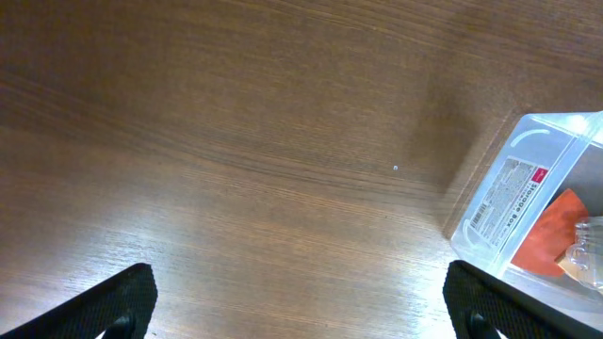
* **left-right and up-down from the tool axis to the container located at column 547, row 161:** 199 mm to the right, 29 mm down
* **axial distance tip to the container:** 153 mm
